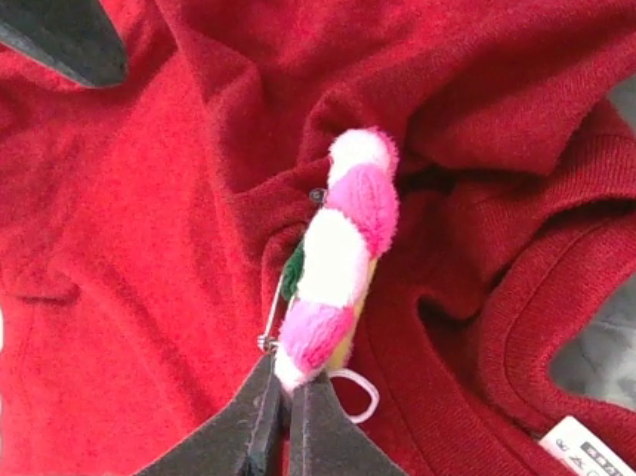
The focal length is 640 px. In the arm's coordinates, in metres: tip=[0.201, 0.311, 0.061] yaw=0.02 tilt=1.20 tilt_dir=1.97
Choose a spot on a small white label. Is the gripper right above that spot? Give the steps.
Small white label: at (573, 442)
Going straight down, the gripper lands at: (364, 377)
Error right in the picture ≈ 0.052 m
Error up in the picture ≈ -0.015 m
Picture right, in the arm's axes = (cos(yaw), sin(yaw)) = (cos(0.02), sin(0.02)) = (1.000, 0.020)
Picture up, in the arm's axes = (-sin(yaw), cos(yaw)) = (-0.020, 1.000)
Move = error right * picture right + error up * picture up = 0.052 * (1.000, 0.020) + (-0.015) * (-0.020, 1.000) = (0.052, -0.014) m
Goal = tip + move = (0.201, 0.311) + (0.052, -0.014) = (0.253, 0.297) m
Distance to move = sqrt(0.052^2 + (-0.014)^2) = 0.054 m
Lined up (within 0.02 m)? 0.054 >= 0.02, so no
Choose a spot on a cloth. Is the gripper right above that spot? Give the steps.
Cloth: at (119, 195)
Going straight down, the gripper lands at: (364, 377)
Error right in the picture ≈ -0.160 m
Error up in the picture ≈ 0.090 m
Picture right, in the arm's axes = (cos(yaw), sin(yaw)) = (cos(0.02), sin(0.02)) = (1.000, 0.020)
Picture up, in the arm's axes = (-sin(yaw), cos(yaw)) = (-0.020, 1.000)
Move = error right * picture right + error up * picture up = -0.160 * (1.000, 0.020) + 0.090 * (-0.020, 1.000) = (-0.162, 0.087) m
Goal = tip + move = (0.201, 0.311) + (-0.162, 0.087) = (0.039, 0.398) m
Distance to move = sqrt((-0.162)^2 + 0.087^2) = 0.184 m
Lined up (within 0.02 m)? 0.184 >= 0.02, so no
